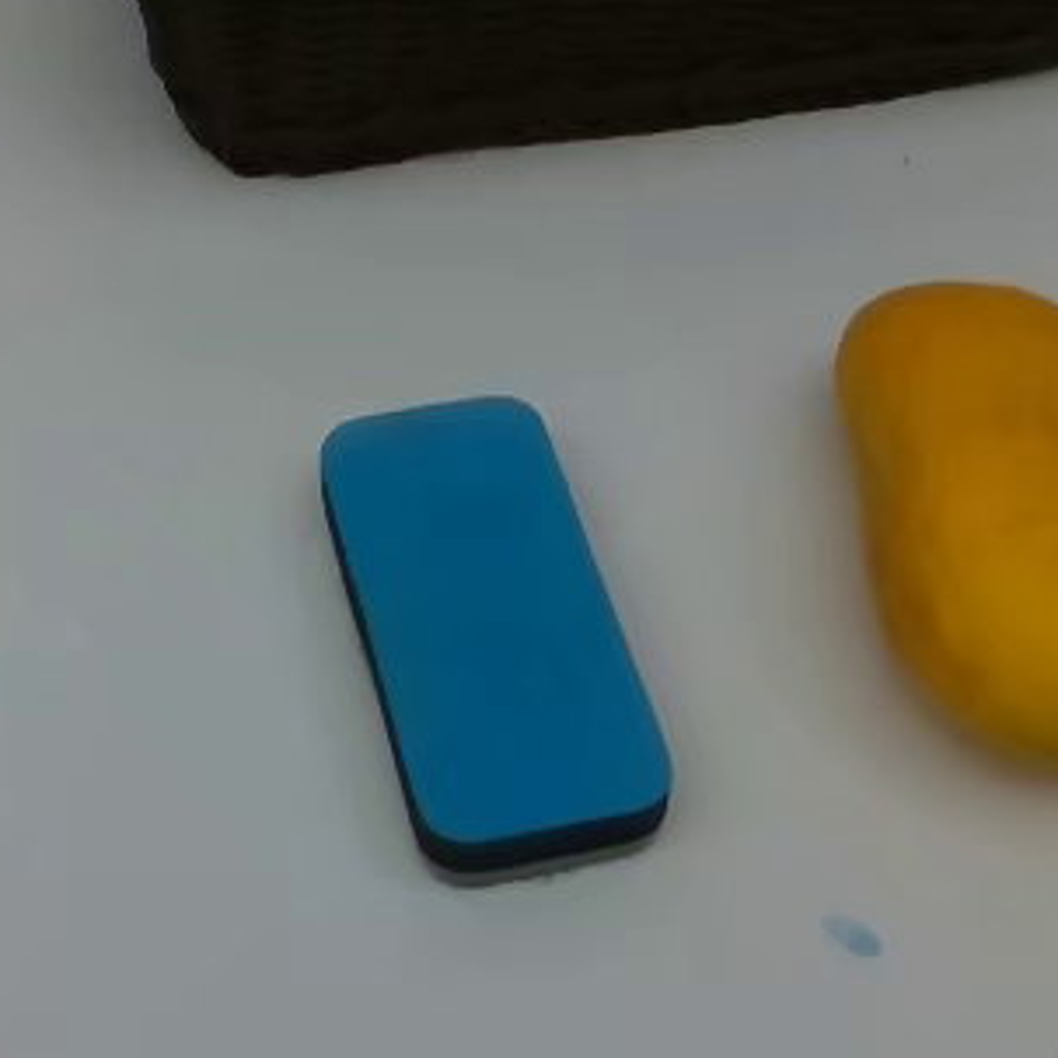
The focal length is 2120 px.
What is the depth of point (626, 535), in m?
0.450
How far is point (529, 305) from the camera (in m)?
0.490
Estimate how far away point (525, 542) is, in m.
0.430
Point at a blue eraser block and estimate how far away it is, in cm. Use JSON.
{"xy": [525, 735], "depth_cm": 40.3}
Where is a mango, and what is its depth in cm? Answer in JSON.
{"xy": [1045, 584], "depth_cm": 38.2}
